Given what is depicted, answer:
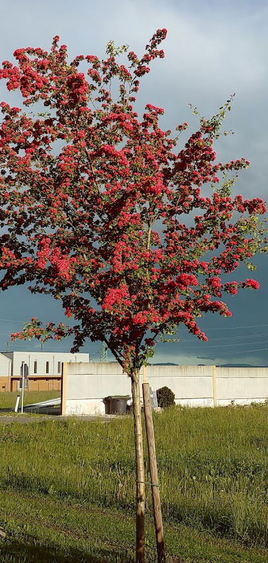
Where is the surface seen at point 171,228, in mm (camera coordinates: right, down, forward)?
(410, -576, 6156)

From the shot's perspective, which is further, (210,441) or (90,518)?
(210,441)

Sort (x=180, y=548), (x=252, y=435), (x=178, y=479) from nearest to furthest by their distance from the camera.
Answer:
1. (x=180, y=548)
2. (x=178, y=479)
3. (x=252, y=435)

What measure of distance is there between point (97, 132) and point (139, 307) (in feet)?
6.86

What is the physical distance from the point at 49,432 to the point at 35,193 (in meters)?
12.1

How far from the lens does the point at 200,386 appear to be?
30754mm

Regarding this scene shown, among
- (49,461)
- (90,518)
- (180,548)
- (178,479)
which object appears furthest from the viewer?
(49,461)

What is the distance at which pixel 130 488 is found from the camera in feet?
32.7

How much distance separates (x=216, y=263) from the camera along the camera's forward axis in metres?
5.83

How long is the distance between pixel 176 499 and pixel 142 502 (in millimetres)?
3710

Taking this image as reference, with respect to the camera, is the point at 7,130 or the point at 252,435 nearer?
the point at 7,130

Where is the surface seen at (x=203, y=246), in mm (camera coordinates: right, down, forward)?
(713, -361, 5814)

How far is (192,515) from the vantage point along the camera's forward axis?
27.3ft

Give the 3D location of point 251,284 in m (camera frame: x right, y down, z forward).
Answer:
(1.23, 0.03, 5.89)

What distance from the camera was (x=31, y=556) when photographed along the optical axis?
614 centimetres

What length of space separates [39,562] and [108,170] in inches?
165

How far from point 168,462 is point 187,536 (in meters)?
4.56

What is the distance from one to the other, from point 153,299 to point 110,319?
1.59ft

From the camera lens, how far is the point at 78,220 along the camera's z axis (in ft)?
19.4

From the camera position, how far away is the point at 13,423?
18.9 metres

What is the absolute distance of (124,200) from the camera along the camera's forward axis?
216 inches

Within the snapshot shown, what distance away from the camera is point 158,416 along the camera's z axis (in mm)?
19418

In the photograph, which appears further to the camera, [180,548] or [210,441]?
[210,441]
